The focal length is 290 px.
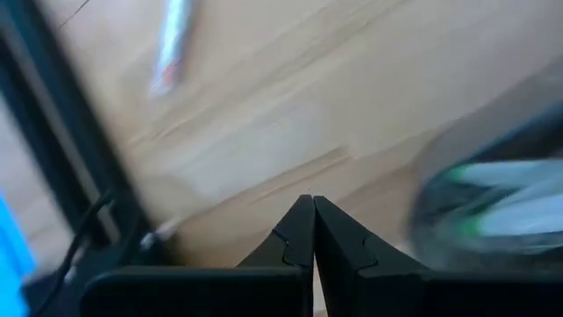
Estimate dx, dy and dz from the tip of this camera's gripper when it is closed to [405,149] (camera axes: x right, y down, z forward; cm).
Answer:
(5.9, -2.6, 5.3)

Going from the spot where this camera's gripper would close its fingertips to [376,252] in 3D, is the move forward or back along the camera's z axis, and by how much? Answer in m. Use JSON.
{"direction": "back", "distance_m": 0.047}

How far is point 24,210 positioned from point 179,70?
0.749ft

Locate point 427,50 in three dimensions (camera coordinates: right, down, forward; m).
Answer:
(0.075, -0.058, 0.149)

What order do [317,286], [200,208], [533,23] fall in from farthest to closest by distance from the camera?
[200,208] > [317,286] > [533,23]

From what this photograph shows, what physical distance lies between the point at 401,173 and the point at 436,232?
0.129 feet

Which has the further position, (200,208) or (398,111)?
(200,208)

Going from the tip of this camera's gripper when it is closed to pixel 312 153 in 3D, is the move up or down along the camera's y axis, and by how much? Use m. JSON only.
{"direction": "up", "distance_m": 0.024}

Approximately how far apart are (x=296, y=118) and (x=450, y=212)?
104mm

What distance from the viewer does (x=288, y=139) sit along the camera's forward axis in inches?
7.26

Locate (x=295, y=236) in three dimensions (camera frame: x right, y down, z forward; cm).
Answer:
(0.3, 1.8, 7.0)

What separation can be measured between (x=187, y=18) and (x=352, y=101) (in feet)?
0.406

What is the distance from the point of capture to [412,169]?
0.163 meters

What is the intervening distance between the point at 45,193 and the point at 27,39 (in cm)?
13.2

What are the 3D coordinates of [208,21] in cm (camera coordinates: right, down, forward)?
(-5.0, -9.2, 18.6)

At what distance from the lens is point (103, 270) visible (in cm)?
21.3

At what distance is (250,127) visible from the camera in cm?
19.1

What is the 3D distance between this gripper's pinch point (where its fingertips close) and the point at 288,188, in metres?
0.082

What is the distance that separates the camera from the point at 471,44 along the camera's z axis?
0.142 m

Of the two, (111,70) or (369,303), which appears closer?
(369,303)

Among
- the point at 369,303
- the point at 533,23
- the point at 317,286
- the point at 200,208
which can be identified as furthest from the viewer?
the point at 200,208

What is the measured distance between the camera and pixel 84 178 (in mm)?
238

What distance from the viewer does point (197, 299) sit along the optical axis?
1.37 inches

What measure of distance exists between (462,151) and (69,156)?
29.2 cm

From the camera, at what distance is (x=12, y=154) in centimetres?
26.4

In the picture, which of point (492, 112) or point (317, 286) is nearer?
point (492, 112)

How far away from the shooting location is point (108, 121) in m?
0.233
